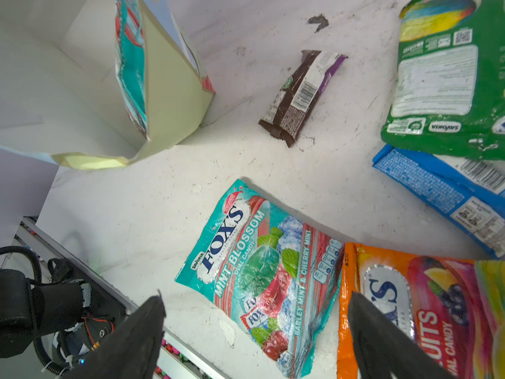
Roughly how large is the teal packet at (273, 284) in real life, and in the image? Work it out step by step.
True size ≈ 15.7 cm
Edges: (199, 238), (327, 318)
Apparent size = √((327 − 199)² + (318 − 238)²) = 151 px
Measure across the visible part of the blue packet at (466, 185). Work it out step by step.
True size ≈ 5.3 cm
Edges: (448, 218), (480, 161)
Apparent size = √((480 − 448)² + (218 − 161)²) = 65 px
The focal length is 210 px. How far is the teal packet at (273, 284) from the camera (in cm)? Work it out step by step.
Depth = focal length × true size ÷ apparent size = 210 × 15.7 ÷ 151 = 21.8 cm
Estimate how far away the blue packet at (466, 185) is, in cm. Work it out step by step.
Depth = focal length × true size ÷ apparent size = 210 × 5.3 ÷ 65 = 17.1 cm
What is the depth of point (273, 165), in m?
0.27
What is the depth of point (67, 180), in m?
0.47
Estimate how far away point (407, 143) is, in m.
0.20
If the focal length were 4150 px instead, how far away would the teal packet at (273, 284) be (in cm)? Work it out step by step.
Depth = focal length × true size ÷ apparent size = 4150 × 15.7 ÷ 151 = 431.5 cm
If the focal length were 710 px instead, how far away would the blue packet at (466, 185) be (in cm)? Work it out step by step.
Depth = focal length × true size ÷ apparent size = 710 × 5.3 ÷ 65 = 57.9 cm
